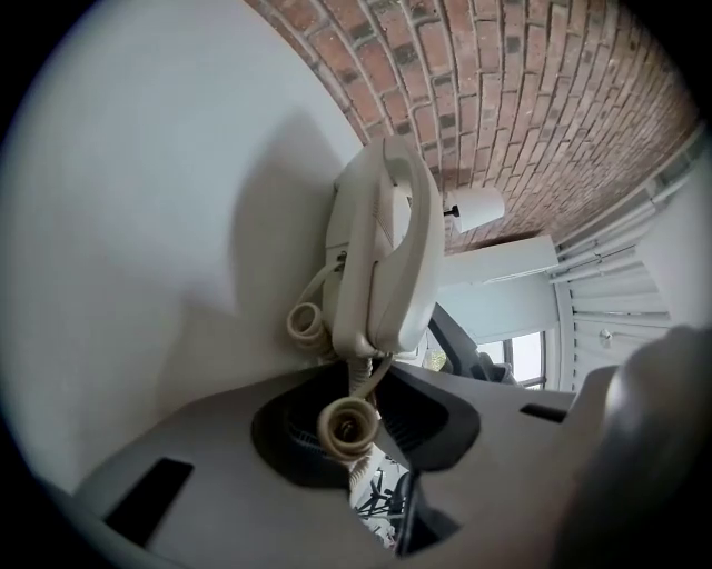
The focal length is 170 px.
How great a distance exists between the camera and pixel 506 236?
1.057 meters

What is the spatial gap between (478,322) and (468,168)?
2264mm

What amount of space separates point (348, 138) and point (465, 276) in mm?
1259

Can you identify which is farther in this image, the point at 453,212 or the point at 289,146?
the point at 453,212

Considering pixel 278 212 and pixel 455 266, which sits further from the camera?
pixel 455 266

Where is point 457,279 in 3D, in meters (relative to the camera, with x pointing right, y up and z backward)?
(0.766, 0.015, -1.194)

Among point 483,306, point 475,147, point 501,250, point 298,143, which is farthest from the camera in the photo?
point 483,306

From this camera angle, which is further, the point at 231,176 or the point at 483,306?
the point at 483,306

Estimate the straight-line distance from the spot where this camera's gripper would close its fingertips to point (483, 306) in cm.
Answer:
257.7

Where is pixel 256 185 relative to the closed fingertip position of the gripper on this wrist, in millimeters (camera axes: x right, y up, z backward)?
(-70, 112, 25)

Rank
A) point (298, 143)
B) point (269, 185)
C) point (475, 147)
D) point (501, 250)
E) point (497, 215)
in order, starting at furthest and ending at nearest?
point (501, 250)
point (497, 215)
point (475, 147)
point (298, 143)
point (269, 185)

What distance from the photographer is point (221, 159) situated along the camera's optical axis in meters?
0.062

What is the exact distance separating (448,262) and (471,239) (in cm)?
24.7

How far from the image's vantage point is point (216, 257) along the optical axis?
2.43 inches

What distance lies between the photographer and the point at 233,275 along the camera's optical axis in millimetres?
70

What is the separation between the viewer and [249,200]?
0.081m

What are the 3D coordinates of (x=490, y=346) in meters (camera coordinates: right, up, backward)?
(2.079, -1.030, -2.177)

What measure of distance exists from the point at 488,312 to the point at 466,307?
33.3cm

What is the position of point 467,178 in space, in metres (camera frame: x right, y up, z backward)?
(0.398, 0.378, -0.495)

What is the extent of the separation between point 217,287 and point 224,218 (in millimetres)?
33

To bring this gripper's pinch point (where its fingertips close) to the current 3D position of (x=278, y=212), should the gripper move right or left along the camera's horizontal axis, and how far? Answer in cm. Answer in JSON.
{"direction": "left", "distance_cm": 6.2}

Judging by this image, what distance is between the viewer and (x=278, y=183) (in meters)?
0.104

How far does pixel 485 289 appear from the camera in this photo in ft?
6.576

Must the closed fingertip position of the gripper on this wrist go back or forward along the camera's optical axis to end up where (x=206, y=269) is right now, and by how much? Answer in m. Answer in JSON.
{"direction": "back", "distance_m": 0.053}

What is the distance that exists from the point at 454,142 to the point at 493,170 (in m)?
0.232

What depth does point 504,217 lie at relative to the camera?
30.38 inches

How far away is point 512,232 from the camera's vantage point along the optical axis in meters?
1.003
